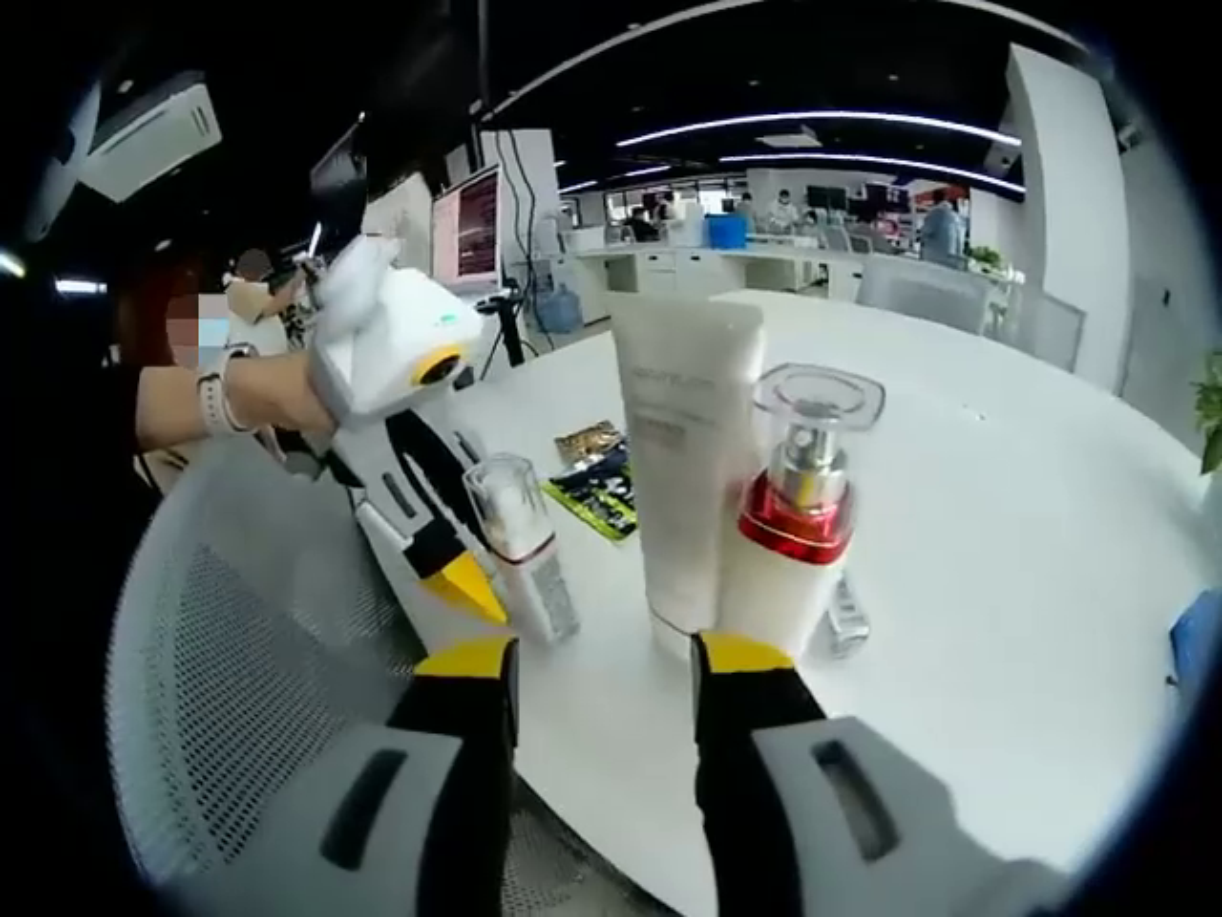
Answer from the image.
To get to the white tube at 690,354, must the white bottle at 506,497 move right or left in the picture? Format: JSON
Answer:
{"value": "right"}
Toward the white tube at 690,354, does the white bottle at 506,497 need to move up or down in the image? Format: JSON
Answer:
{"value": "up"}
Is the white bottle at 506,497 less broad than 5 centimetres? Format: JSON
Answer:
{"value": true}
